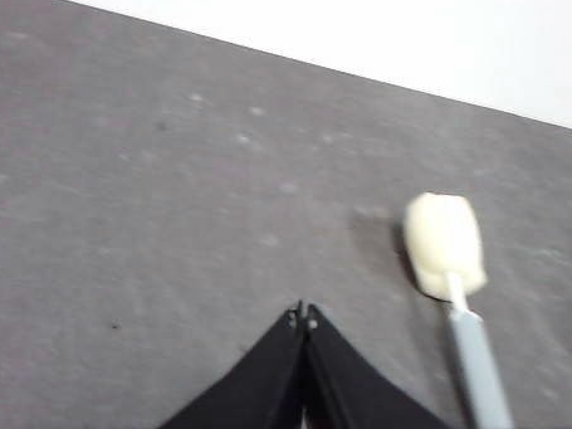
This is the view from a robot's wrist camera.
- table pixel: [81, 195]
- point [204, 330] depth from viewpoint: 0.336 metres
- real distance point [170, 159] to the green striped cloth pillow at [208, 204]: no green striped cloth pillow in view
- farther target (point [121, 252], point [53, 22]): point [53, 22]
